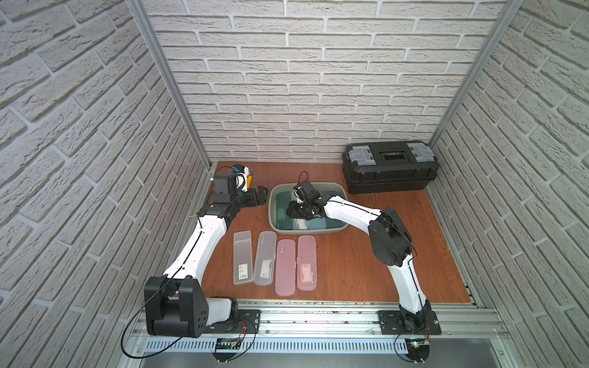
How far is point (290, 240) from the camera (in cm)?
93.1
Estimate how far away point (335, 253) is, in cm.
91.5
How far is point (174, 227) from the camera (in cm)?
96.8
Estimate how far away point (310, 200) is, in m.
0.768
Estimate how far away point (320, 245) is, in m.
0.937
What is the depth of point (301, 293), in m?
0.819
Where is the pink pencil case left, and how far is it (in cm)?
(285, 278), 84.1 cm
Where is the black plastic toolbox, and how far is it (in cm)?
(372, 168), 98.6 cm
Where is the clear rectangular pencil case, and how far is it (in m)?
(242, 264), 0.860 m
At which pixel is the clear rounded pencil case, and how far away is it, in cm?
(265, 274), 84.5 cm
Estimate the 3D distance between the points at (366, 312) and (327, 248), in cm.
26.6
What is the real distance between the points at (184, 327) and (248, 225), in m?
0.586
